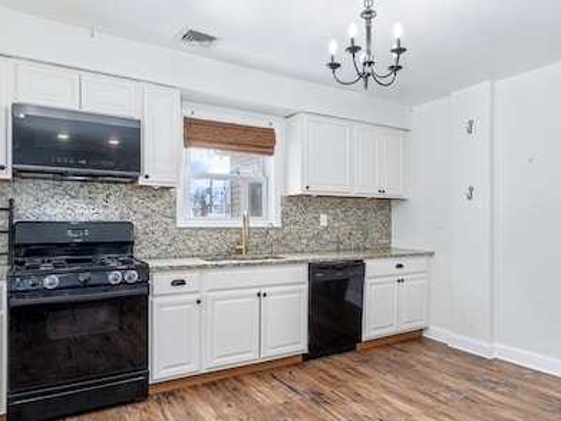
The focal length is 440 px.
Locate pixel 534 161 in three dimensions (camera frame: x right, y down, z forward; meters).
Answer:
(2.10, -0.40, 3.50)

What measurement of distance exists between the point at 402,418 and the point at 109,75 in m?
2.95

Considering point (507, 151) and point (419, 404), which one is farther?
point (507, 151)

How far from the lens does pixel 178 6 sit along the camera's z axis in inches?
106

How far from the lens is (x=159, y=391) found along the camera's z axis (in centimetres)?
305

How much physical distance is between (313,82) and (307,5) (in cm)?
141

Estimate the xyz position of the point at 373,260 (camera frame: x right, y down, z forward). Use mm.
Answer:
(867, 465, 3975)

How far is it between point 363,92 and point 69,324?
10.5 feet

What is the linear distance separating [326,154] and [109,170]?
6.32 ft

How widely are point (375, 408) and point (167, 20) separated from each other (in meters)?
2.80

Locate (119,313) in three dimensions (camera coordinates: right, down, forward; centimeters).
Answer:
(-100, 65, 280)

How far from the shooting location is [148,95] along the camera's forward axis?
326 centimetres

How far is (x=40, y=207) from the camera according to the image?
10.3ft

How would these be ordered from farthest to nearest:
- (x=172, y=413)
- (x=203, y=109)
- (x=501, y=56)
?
(x=203, y=109) → (x=501, y=56) → (x=172, y=413)

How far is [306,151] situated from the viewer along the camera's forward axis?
13.2 feet

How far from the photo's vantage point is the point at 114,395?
2.79m

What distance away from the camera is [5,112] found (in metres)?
2.83

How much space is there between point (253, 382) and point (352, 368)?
82 cm

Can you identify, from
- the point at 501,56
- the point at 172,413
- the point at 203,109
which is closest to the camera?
the point at 172,413

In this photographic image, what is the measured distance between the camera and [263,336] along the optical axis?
3418 millimetres

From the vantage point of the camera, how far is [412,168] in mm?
4663

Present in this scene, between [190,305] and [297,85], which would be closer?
[190,305]
